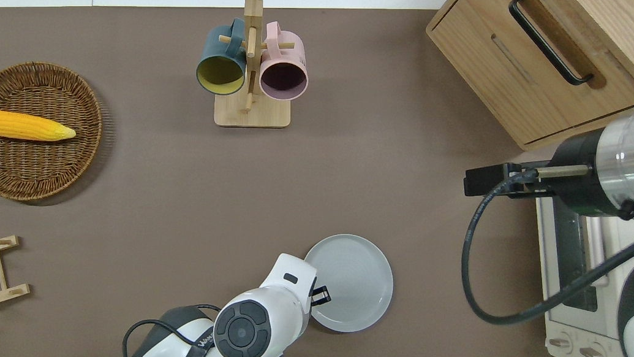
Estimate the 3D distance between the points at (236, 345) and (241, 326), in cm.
2.1
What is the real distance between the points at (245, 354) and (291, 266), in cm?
18.0
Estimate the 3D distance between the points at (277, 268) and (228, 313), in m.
0.154
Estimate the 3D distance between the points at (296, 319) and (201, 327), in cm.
12.9
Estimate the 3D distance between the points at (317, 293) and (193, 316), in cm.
24.7
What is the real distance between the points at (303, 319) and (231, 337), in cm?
15.3
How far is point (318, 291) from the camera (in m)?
0.743
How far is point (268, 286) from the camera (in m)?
0.614
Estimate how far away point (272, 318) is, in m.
0.502
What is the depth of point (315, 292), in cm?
75.7
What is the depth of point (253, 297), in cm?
51.8
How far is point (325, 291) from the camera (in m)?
0.733
